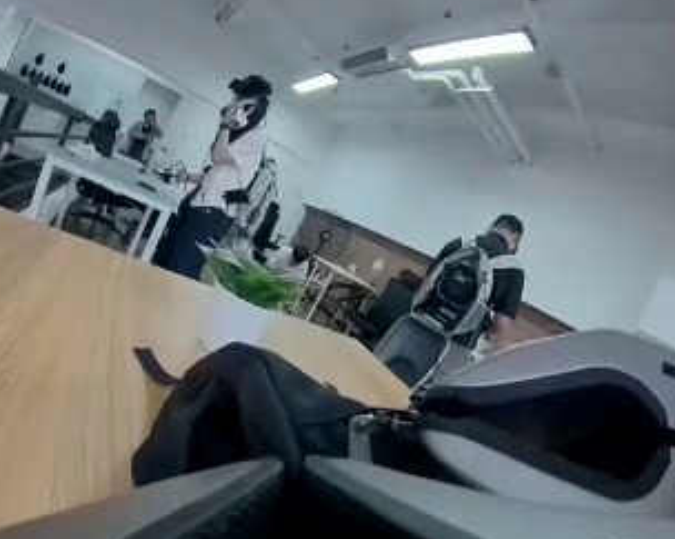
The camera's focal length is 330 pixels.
Q1. Is point (398,136) at less than 2.7 metres from the camera? Write 1 for yes and 0 for no.
A1. 0

Q2. Looking at this photo, what's the depth of point (429,214)? Roughly is fine.
A2. I'd say 4.1 metres.

Q3. Is point (394,180) more remote from the camera than point (87,211)? Write 1 for yes and 0 for no.
A3. 1

Q4. From where the camera stands, is point (567,375) or point (154,198) closer?
A4. Point (567,375) is closer.

